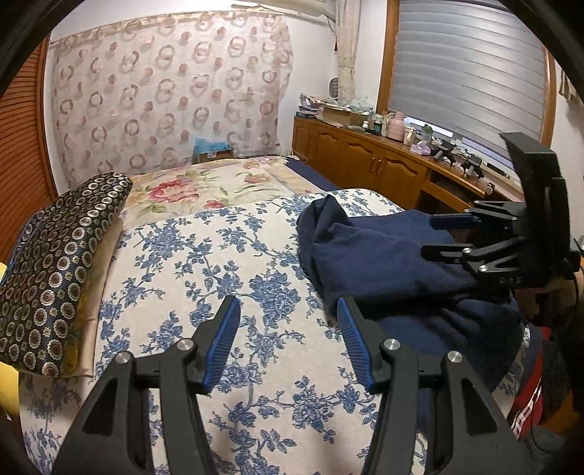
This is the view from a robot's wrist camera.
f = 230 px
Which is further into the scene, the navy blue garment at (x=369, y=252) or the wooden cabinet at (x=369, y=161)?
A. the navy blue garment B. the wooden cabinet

B

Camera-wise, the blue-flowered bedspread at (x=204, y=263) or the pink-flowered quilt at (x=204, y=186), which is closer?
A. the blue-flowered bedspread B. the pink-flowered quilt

A

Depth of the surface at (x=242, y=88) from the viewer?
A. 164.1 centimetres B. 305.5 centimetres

A

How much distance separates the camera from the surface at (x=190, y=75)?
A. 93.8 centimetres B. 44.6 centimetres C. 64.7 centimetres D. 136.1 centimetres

D

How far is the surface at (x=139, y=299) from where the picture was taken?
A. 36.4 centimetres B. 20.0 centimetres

B

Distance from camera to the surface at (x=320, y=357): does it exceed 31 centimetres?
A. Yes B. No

B

